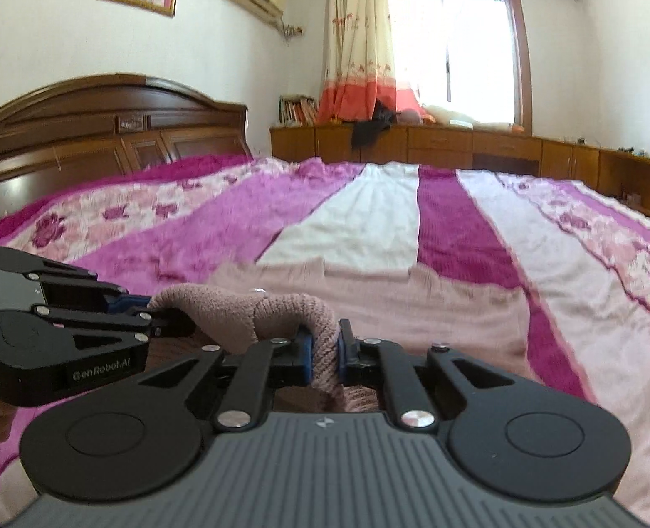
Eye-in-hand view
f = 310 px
The surface at 209,64 sits 5.5 feet from the camera.
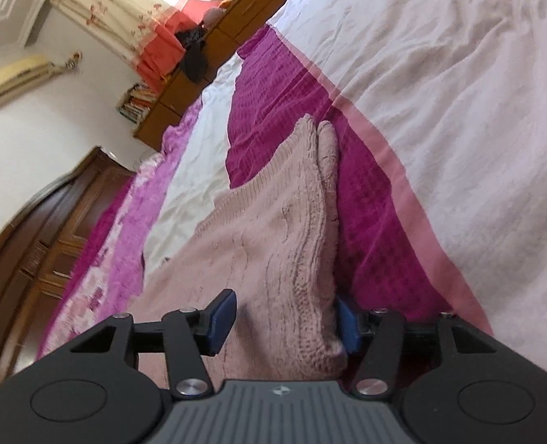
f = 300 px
The surface at 178,82 sits 7.2 feet from the camera.
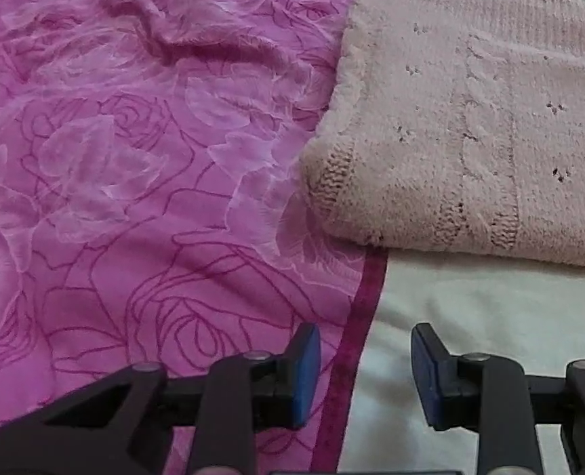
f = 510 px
The surface at 276,301 sits 0.6 feet from the camera.
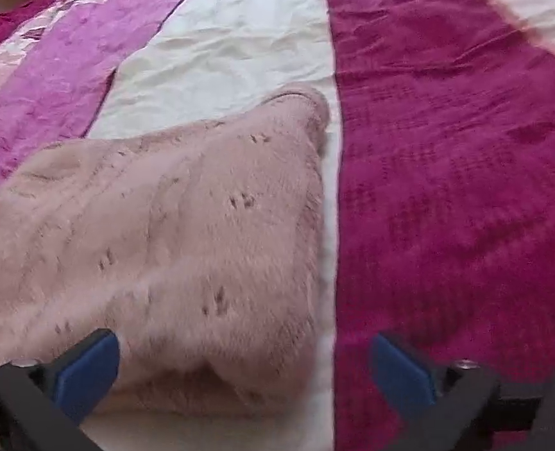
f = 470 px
The surface at 459,48 sits 1.3 feet from the camera.
